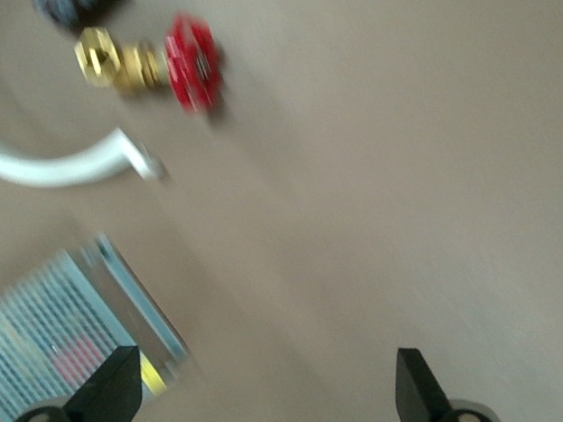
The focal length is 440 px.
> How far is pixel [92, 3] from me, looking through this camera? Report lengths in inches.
Somewhere near 10.4 in.
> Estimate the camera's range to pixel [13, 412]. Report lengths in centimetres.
Pixel [13, 412] sits about 29.0 cm away.
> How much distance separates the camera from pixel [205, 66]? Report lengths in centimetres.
Maybe 25.3 cm.
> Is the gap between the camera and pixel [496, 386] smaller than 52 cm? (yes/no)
Yes
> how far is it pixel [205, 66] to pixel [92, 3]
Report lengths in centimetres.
approx 8.2 cm
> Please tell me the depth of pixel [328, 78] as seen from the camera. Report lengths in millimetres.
I'd estimate 272 mm.
